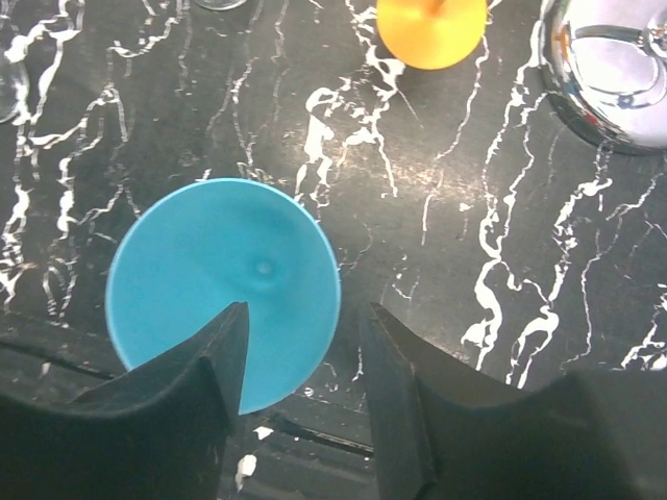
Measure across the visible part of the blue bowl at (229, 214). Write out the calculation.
True size ≈ 8.0 cm
Edges: (120, 247), (333, 331)
Size in pixels = √((333 − 120)² + (331 − 247)²) = 229 px
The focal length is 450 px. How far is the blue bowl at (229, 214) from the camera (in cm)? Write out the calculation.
Distance from the camera = focal length × true size ÷ size in pixels = 450 × 8.0 ÷ 229 = 15.7 cm
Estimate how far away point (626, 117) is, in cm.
29.3
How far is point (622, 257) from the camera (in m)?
0.316
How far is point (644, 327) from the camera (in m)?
0.320
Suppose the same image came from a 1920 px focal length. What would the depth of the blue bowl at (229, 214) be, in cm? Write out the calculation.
Distance from the camera = focal length × true size ÷ size in pixels = 1920 × 8.0 ÷ 229 = 67.1 cm
